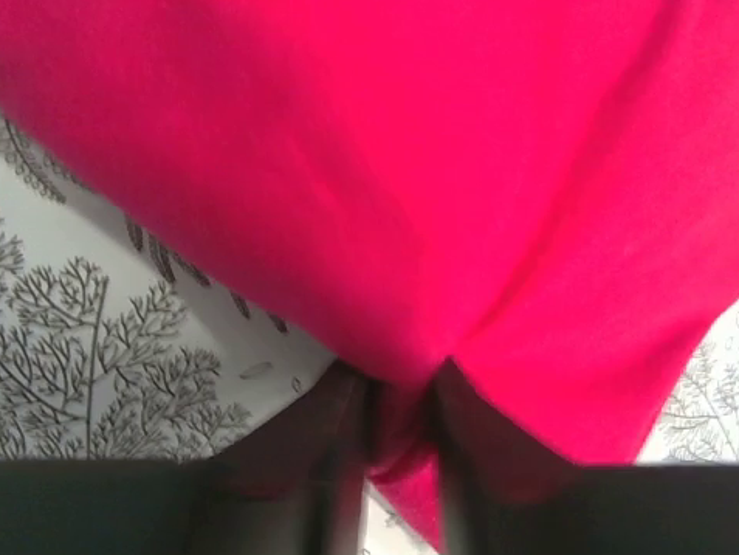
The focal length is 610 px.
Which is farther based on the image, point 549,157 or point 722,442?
point 722,442

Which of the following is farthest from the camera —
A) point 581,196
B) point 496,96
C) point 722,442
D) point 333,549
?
point 722,442

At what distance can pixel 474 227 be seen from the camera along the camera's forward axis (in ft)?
0.503

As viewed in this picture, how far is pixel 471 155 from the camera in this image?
0.491 ft

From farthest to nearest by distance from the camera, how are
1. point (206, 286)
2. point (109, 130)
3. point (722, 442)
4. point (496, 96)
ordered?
point (722, 442) > point (496, 96) > point (206, 286) > point (109, 130)

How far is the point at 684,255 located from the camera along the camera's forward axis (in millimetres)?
196

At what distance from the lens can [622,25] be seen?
16.5cm

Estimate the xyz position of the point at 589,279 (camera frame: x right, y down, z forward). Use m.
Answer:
(0.066, 0.001, 0.178)

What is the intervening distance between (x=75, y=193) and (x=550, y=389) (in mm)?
140

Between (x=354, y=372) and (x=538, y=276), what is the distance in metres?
0.072

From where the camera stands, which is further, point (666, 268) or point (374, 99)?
point (666, 268)

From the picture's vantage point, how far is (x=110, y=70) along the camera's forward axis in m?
0.107

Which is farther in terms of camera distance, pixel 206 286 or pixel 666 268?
pixel 666 268

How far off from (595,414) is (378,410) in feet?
0.317

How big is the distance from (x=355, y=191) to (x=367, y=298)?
0.079 feet

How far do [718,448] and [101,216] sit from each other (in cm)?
29.2

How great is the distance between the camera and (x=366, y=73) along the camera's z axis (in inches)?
5.17

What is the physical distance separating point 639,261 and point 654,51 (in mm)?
62

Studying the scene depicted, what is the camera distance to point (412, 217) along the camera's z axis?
14.4 cm

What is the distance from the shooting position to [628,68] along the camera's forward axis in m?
0.170

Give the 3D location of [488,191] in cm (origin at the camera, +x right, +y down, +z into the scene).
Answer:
(3.1, -2.2, 15.4)

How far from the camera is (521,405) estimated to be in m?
0.180

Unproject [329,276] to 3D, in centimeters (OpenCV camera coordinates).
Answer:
(-0.9, 0.0, 13.4)
